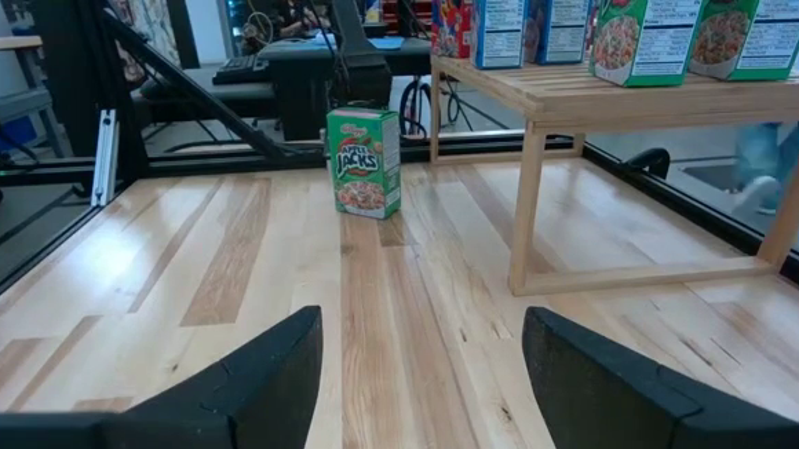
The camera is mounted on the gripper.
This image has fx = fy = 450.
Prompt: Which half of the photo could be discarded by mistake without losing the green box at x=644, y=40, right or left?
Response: Left

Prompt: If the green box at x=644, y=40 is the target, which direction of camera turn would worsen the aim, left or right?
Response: Left

